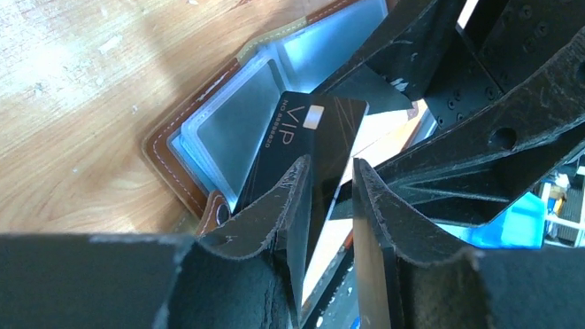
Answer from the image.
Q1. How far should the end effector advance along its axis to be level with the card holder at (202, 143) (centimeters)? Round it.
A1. 1 cm

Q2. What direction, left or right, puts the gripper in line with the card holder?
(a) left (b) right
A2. (a) left

